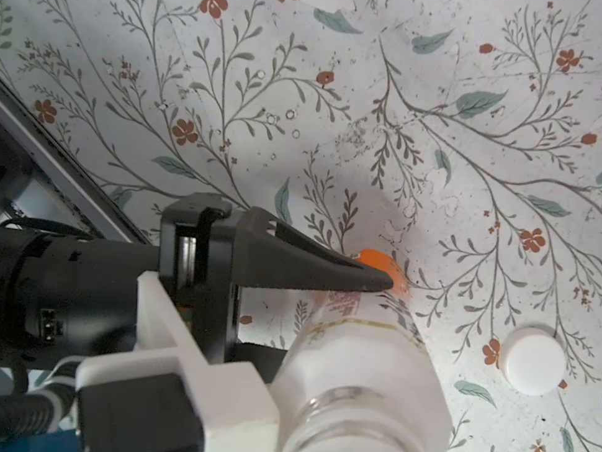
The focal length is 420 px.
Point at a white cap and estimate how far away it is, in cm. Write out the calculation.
Pixel: (530, 352)
Opposite edges: (509, 334), (554, 387)
Size in pixels = √((554 - 509)² + (387 - 334)²) = 70 px
True size ≈ 4.2 cm
Distance from the camera = focal length × true size / size in pixels = 420 × 4.2 / 70 = 25.2 cm
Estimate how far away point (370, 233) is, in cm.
27.3
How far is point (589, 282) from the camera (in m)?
0.271
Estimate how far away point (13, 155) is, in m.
0.268
